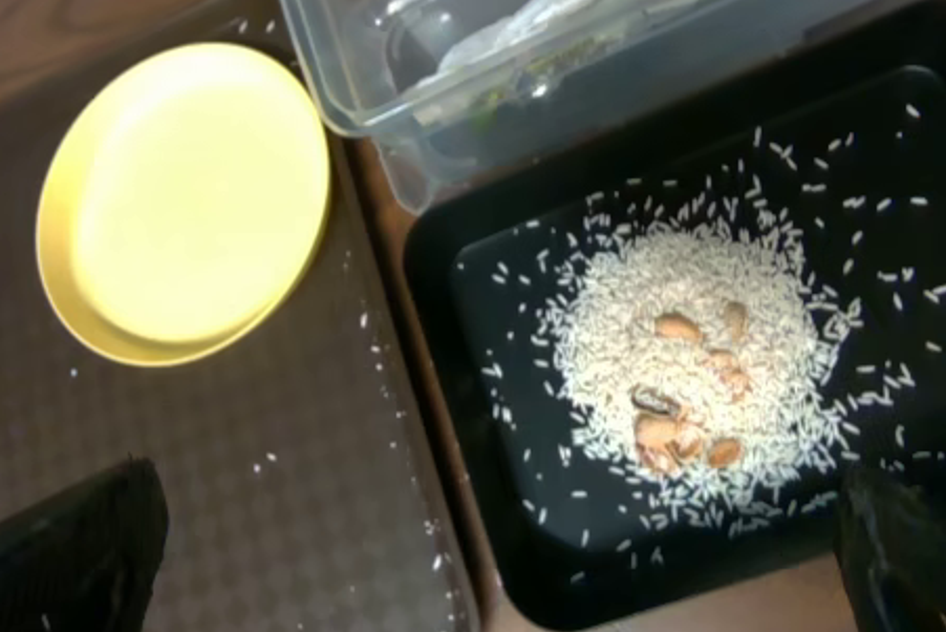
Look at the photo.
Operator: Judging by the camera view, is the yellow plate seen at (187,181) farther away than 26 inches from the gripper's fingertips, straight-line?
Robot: No.
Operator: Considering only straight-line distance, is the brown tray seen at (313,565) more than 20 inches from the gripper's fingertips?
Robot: No.
